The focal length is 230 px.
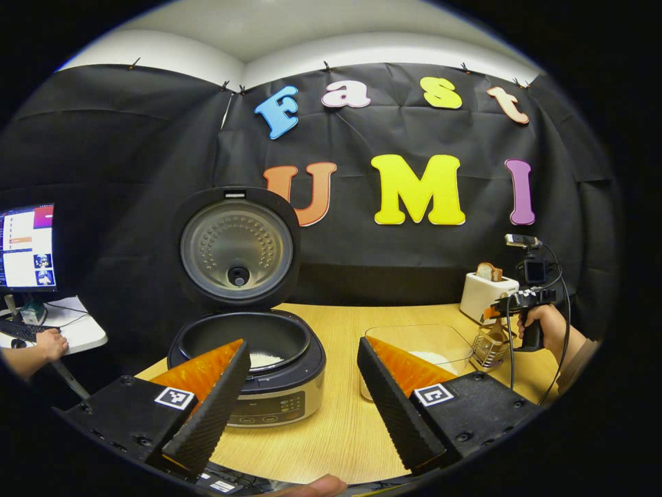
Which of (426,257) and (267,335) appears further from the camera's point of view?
(426,257)

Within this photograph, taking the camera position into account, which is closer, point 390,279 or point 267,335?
point 267,335

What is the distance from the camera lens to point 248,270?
36.5cm

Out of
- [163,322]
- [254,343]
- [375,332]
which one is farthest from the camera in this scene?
[163,322]

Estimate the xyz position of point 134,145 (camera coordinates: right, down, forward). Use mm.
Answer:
(-773, -483, 523)

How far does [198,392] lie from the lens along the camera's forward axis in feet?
0.219

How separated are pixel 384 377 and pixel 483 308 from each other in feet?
2.120

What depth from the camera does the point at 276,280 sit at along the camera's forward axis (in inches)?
14.73

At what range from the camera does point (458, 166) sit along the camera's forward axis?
655 millimetres

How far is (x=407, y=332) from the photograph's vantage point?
51.9 centimetres

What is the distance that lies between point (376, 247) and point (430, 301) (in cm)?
32.5

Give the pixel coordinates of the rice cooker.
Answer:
(259, 366)

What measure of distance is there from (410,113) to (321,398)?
39.36 inches

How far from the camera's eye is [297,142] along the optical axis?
819mm

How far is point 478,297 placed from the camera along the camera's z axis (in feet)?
1.876

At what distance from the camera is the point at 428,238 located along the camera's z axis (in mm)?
715

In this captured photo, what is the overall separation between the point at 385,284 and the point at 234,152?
0.919 m

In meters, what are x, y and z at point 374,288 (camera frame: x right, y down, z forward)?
(0.162, 0.163, 0.784)
